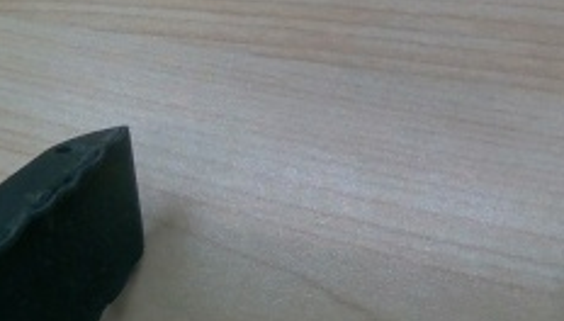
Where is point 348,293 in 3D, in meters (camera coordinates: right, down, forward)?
(0.012, 0.023, 0.093)

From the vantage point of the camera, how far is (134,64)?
0.12 metres

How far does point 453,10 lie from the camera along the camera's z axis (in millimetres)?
112

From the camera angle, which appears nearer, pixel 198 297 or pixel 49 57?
pixel 198 297

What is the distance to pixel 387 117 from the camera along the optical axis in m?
0.10

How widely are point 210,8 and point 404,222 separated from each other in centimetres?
6.4

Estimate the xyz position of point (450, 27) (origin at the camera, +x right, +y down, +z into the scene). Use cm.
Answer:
(3.7, -2.9, 11.1)

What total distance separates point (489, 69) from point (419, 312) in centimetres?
5.2

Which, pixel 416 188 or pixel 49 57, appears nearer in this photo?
pixel 416 188

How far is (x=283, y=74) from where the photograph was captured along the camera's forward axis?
0.366 ft

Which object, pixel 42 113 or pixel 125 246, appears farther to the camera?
pixel 42 113

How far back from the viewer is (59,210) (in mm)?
69

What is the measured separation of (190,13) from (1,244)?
0.07m

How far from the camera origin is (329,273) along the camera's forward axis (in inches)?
3.74

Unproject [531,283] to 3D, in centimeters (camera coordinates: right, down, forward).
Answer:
(4.4, 2.2, 9.0)

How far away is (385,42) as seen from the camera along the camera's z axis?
11.1 centimetres

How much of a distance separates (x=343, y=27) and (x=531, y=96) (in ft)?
0.14

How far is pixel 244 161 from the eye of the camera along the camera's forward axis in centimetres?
10.5

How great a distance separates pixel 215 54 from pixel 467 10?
0.06m

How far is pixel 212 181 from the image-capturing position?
10.4 cm

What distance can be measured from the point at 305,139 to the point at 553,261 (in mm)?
51
